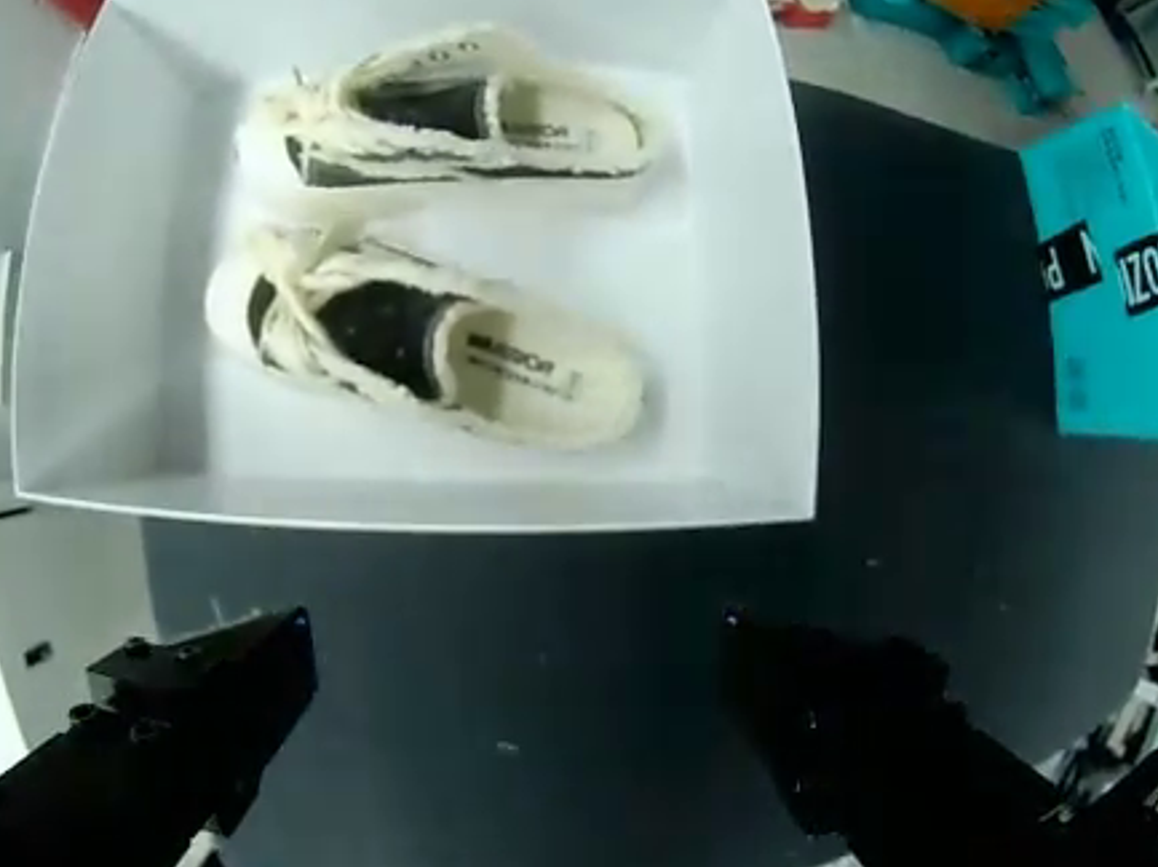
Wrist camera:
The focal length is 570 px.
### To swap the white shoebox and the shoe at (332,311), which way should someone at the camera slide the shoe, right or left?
Left.

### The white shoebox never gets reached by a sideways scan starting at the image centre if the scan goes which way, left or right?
Right.

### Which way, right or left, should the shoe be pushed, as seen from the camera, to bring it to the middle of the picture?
Right.

